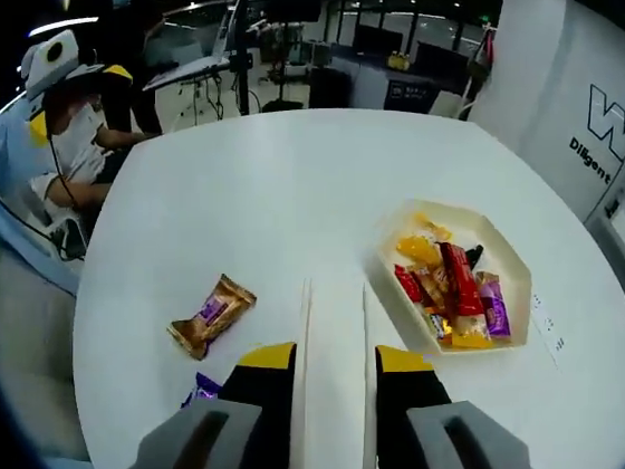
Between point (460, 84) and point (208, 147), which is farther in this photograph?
point (460, 84)

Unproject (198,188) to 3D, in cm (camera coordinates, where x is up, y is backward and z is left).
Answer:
(7.0, -32.3, 17.3)

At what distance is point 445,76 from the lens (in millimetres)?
1923

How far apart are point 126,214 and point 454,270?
442 millimetres

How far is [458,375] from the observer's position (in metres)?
0.164

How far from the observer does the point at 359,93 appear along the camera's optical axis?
2.063 m

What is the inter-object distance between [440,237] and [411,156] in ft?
0.802

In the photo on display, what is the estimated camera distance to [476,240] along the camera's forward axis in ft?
0.895

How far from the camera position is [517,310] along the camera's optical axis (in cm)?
19.0

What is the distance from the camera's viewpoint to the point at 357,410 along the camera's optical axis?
15.0 centimetres

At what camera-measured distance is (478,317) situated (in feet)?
0.566

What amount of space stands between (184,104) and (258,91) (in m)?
1.179

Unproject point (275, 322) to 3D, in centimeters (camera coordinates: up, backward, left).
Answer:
(-7.9, -20.2, 3.5)

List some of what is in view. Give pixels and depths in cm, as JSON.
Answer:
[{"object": "worktop", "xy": [294, 195], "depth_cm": 31.8}, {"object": "cream hexagonal container", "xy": [513, 254], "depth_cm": 22.8}, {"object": "gold-brown wrapped snack", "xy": [211, 315], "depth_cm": 18.0}]

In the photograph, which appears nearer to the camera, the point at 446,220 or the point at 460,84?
the point at 446,220

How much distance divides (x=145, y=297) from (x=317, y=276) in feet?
0.630

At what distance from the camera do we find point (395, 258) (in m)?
0.246
